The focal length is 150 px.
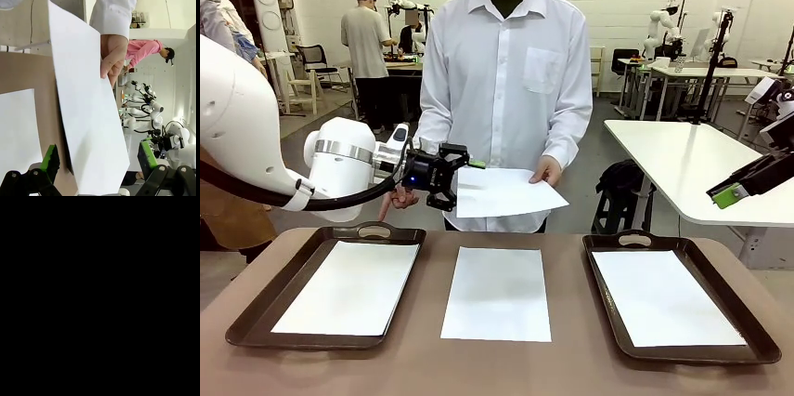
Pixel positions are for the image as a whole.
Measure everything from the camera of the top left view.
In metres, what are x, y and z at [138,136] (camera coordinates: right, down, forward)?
(0.676, 0.642, 2.328)

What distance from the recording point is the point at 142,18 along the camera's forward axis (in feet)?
13.35

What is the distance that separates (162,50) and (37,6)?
1.94 m

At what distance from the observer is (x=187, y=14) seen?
358.6 cm

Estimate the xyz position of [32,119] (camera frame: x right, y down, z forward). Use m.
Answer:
(-0.161, 0.053, 0.337)

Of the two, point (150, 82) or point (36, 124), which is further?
point (150, 82)

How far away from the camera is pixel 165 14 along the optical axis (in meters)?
3.91

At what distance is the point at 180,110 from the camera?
433.0 cm

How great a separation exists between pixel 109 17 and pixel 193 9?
5.26 m

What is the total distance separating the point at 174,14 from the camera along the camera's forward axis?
3.76 m

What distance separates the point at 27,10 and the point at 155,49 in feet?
6.06

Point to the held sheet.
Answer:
(87,122)

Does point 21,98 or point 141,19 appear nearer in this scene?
point 21,98

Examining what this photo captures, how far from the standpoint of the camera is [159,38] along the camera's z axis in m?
3.45

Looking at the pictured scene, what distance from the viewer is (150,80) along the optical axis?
17.014ft

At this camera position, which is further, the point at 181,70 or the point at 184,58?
the point at 181,70

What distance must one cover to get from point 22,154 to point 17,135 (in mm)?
51

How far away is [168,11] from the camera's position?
3837 millimetres
